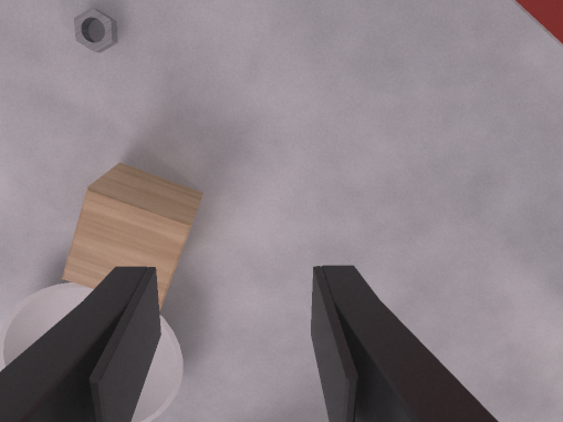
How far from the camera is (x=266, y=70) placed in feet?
0.64

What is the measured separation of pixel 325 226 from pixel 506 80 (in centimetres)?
11.3

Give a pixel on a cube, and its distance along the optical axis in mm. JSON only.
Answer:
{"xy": [131, 226], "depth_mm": 170}

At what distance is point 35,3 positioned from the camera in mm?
177

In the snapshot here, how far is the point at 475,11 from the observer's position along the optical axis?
0.630 feet

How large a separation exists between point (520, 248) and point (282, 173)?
13.8 cm

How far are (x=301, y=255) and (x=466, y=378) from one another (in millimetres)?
132

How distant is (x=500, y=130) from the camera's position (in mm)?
212

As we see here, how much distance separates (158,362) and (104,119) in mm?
138

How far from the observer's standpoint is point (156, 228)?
0.561 ft

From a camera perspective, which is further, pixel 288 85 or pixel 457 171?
pixel 457 171

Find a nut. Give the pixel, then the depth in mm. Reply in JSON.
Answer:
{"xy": [84, 34], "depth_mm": 178}

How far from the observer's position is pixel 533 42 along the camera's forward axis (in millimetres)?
199

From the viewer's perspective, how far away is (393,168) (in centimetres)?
21.6

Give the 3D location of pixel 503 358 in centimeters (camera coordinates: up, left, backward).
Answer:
(-8.8, -13.3, -26.2)

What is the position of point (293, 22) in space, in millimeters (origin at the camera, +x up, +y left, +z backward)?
(87, -6, -188)

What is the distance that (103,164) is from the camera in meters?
0.20
